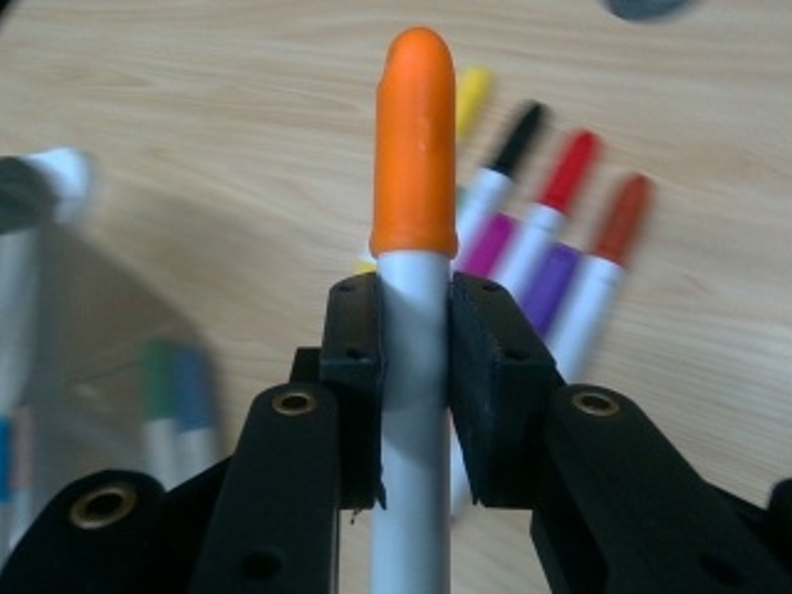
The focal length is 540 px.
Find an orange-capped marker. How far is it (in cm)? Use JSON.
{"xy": [414, 221], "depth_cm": 10.1}
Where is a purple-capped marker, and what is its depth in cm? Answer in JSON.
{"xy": [545, 293], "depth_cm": 23.2}
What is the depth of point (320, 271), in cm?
29.0
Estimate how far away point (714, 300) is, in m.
0.223
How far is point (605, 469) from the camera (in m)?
0.061
